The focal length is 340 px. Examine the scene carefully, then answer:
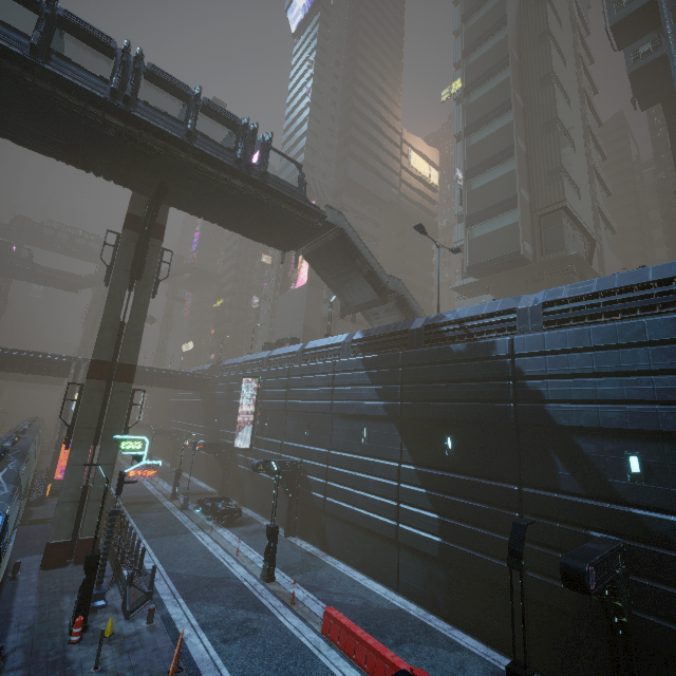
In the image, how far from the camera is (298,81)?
62.3 metres

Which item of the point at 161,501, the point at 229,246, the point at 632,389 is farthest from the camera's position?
the point at 229,246

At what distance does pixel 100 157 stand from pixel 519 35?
4869cm

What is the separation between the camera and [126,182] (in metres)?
19.2

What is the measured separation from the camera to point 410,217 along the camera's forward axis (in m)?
63.6

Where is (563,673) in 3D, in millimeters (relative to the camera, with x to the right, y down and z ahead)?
(7407, 11015, 11102)

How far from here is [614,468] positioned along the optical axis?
1115 cm

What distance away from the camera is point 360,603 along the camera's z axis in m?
15.2

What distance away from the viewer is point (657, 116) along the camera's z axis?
68.9 m

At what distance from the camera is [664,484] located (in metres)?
10.2

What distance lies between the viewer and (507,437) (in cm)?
1392

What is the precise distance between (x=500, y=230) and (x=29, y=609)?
1637 inches

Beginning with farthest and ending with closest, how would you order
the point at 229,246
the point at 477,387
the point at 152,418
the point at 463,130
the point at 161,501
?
the point at 229,246 > the point at 152,418 > the point at 463,130 > the point at 161,501 > the point at 477,387

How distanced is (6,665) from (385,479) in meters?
15.2

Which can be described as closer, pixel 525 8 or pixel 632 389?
pixel 632 389

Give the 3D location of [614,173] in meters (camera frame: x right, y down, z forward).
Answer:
(64.76, -38.51, 79.25)

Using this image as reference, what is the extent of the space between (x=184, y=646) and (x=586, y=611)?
44.0 feet

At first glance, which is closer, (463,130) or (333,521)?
(333,521)

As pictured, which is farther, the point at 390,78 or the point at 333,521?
the point at 390,78

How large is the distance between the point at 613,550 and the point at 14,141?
29500mm

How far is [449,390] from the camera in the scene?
16172 mm

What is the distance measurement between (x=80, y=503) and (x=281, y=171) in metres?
57.0

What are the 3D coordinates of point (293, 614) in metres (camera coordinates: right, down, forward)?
(-1.87, 11.51, 14.09)
